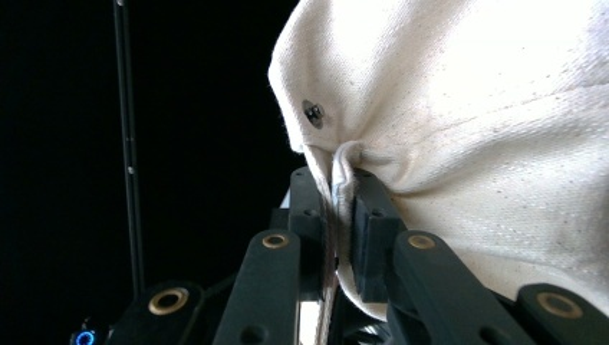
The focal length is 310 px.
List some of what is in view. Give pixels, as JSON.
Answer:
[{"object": "small metal eyelet", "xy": [312, 112]}]

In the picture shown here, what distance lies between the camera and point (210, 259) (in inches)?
49.38

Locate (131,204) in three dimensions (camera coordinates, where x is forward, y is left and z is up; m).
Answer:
(1.080, 0.598, -0.110)

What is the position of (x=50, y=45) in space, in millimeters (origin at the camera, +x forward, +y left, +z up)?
(895, 730, 370)

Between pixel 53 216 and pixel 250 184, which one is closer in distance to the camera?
pixel 53 216

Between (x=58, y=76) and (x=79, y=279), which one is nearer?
(x=58, y=76)

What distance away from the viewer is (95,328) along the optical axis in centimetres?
112.7

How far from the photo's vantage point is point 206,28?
3.497 ft

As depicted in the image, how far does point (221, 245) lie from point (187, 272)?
0.542 feet

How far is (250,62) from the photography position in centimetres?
115.9

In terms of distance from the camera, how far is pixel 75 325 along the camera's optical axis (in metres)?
1.096

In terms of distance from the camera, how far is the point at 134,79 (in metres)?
1.002

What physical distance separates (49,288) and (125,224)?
0.305 m

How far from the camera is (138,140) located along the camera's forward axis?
104.5cm

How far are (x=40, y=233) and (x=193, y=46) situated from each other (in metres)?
0.780

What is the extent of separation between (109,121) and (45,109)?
0.166 metres

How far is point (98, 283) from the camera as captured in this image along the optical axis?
1.096 meters
